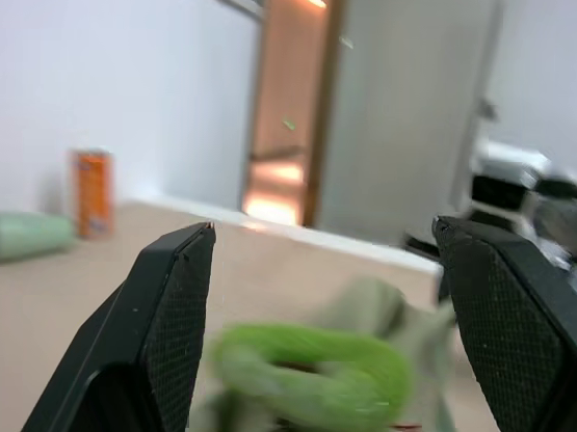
Relative to the camera, point (493,401) sits at a depth of seven centimetres.
The 3D distance between point (94,196) and point (194,261) comes to sixty-four centimetres.
The Euclidean distance from point (554,282) to point (84,173) measures sixty-eight centimetres.
Seen from the camera, point (554,282) lies at a depth of seven centimetres.
